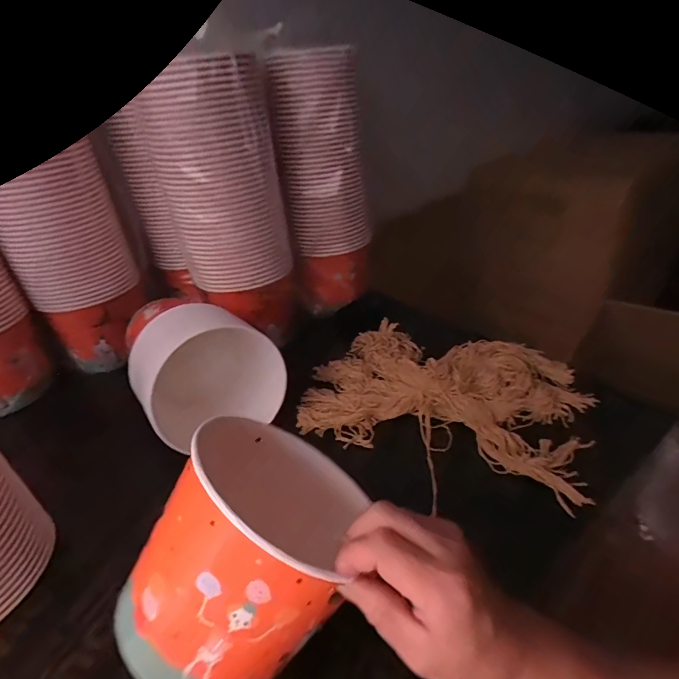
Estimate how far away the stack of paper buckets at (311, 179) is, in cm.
72.7
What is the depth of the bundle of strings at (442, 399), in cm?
56.8
